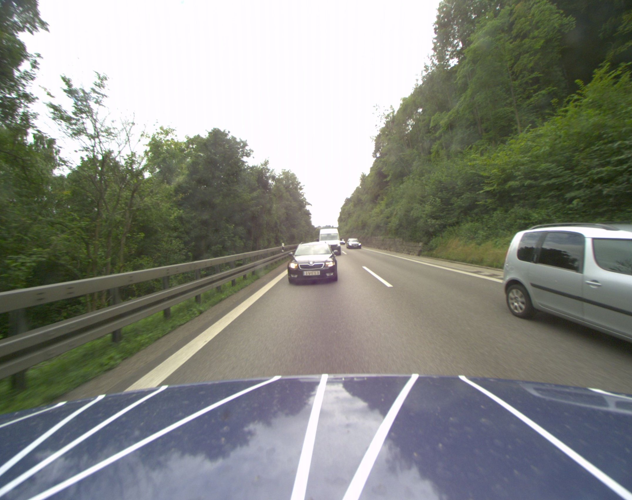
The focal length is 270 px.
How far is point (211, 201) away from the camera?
2064 centimetres

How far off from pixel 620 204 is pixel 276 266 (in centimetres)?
1544

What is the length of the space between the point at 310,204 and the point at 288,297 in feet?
208

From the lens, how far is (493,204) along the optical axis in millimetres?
15341

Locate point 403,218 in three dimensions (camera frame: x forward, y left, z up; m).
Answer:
(23.56, -7.81, 2.83)

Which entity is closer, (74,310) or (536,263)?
(74,310)

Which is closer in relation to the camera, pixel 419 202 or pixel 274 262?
pixel 274 262

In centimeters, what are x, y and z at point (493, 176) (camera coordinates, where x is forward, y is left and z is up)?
(1562, -1071, 443)

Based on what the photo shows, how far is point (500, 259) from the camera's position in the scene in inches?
202

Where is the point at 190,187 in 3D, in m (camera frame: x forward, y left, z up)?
(18.52, 8.63, 4.31)

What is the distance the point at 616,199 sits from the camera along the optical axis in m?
9.87

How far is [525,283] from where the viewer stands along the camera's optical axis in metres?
4.44

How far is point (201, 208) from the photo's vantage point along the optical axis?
20.4m

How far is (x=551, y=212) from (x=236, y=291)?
13.7 metres

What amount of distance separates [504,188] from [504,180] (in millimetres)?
622

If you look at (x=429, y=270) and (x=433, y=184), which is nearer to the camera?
(x=429, y=270)

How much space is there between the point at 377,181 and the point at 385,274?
56943 millimetres

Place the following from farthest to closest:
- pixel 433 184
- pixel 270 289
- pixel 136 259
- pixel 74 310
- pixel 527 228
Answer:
pixel 433 184 → pixel 136 259 → pixel 527 228 → pixel 270 289 → pixel 74 310

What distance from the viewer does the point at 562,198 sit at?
35.8 feet

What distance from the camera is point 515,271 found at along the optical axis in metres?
4.65

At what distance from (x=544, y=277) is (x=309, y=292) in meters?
5.93

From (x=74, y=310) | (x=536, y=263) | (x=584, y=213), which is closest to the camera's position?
(x=74, y=310)

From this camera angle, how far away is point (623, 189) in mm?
8233
